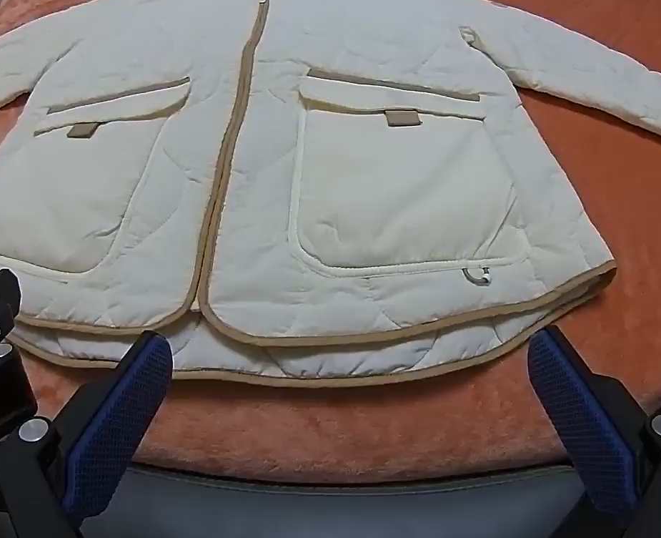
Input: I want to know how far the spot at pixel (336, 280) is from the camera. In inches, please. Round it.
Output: 9 in.
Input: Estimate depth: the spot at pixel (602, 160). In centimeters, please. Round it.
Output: 33 cm.
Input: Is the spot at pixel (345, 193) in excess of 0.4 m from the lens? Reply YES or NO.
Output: NO.
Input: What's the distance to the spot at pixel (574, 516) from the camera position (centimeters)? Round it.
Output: 20 cm.
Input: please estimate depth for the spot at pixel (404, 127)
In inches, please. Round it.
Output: 12 in.
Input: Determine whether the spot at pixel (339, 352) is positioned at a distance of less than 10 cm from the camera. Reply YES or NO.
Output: NO.
